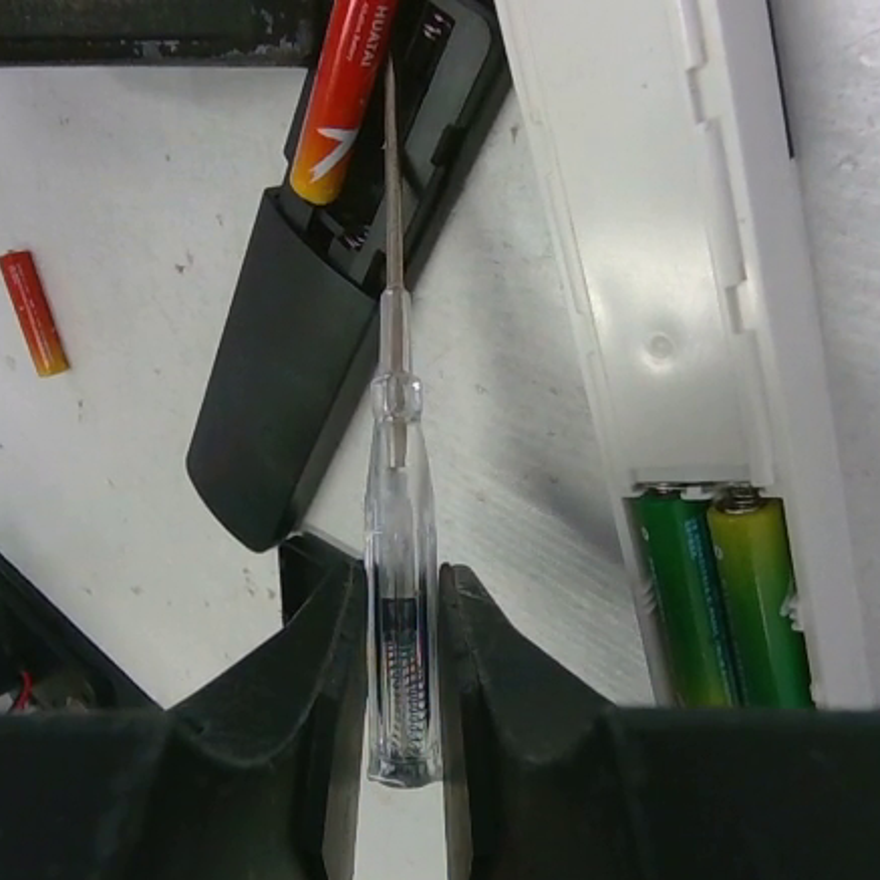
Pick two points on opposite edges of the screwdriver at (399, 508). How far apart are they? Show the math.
True span ≈ 12.1 cm
Edges: (391, 63), (405, 786)
Span in pixels = √((405 − 391)² + (786 − 63)²) = 723 px
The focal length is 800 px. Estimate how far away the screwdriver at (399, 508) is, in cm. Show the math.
Depth = focal length × true span ÷ span in pixels = 800 × 12.1 ÷ 723 = 13.4 cm
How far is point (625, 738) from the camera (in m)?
0.034
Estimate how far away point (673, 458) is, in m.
0.114
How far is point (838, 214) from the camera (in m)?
0.109
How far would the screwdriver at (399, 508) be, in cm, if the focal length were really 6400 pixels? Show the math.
Depth = focal length × true span ÷ span in pixels = 6400 × 12.1 ÷ 723 = 107.1 cm
